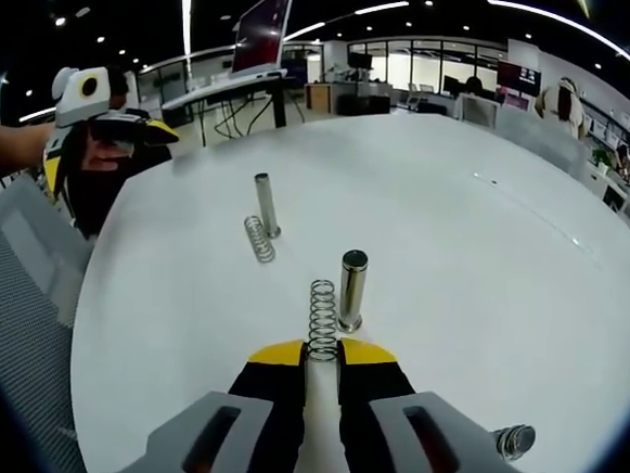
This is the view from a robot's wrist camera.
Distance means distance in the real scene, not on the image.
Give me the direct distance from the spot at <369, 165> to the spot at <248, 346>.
It comes to 297 mm.
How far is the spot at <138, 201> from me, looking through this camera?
Roughly 303 mm.
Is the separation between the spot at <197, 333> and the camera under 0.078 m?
No
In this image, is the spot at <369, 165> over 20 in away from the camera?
No
